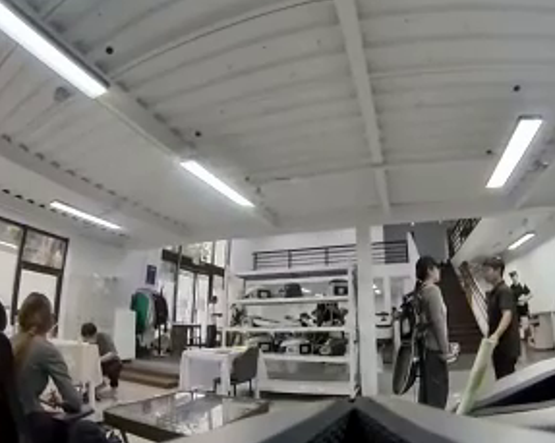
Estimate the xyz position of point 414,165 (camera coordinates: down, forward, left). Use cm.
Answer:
(-62.9, 287.3, -142.2)

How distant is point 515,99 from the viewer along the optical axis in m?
1.831

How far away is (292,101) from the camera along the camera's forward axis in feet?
7.584

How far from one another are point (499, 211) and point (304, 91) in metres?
3.219

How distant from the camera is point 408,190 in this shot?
3.534 meters

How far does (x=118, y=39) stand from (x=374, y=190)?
304.8cm

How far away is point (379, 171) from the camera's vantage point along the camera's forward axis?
291.6cm

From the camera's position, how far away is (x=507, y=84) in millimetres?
1723

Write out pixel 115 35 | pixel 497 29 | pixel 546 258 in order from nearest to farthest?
pixel 497 29 < pixel 115 35 < pixel 546 258

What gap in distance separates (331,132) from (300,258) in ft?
7.601

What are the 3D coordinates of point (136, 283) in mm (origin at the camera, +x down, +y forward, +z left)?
(1071, 5235, 2623)

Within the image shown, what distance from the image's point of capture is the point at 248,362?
9.729 feet

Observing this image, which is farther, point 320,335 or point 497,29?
point 320,335

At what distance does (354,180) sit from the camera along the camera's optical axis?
11.231 ft

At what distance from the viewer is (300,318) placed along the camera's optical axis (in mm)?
3764

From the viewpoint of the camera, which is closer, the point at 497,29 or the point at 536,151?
the point at 497,29

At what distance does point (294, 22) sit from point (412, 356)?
2426mm

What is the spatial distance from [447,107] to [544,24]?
99.0 cm

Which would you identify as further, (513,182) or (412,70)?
(513,182)

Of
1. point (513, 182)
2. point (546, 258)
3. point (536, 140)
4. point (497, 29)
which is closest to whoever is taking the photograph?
point (497, 29)

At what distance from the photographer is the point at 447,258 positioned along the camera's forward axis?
14.874 feet

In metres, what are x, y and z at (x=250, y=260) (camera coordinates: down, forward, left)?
(0.606, 4.671, 0.437)

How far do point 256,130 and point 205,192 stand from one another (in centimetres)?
150.1
